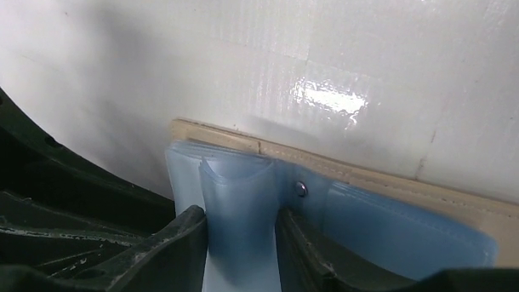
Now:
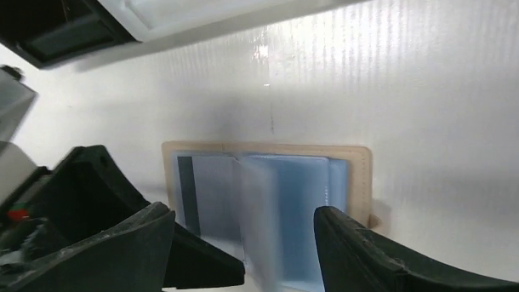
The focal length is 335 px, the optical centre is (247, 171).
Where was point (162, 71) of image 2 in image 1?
out of view
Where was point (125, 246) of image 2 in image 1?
on the gripper
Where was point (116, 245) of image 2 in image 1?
on the gripper
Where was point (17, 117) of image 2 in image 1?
moved
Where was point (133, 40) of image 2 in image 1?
out of view
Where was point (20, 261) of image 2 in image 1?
moved
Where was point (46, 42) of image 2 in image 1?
out of view
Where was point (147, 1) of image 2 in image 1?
out of view
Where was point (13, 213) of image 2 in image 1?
moved
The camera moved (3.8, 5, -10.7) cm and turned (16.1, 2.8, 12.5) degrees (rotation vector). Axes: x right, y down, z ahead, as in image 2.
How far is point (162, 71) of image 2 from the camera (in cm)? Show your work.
In image 1: out of view, so can't triangulate
Depth by eye ≈ 25.2 cm
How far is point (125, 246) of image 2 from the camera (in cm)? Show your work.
In image 1: it moves with the camera, so can't triangulate
Depth by eye ≈ 9.4 cm
